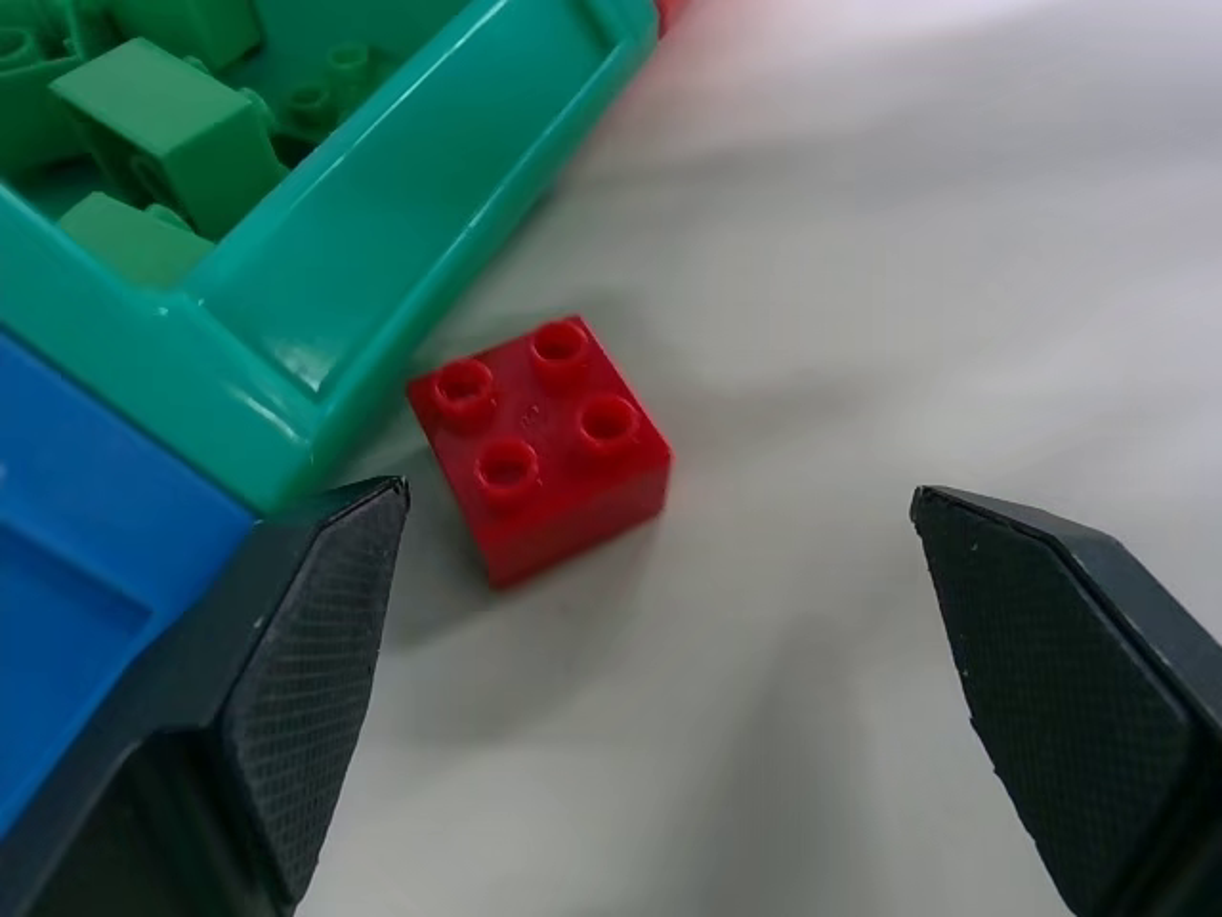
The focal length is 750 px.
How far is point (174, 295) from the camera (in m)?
0.092
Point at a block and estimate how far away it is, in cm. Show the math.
Pixel: (554, 457)
Endpoints: (503, 343), (593, 544)
Span in pixels = √((593 - 503)² + (544 - 343)²) = 220 px
Actual span ≈ 3.5 cm
Distance from the camera = focal length · actual span / span in pixels = 750 · 3.5 / 220 = 11.9 cm
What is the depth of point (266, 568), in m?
0.070
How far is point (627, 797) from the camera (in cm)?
10.3
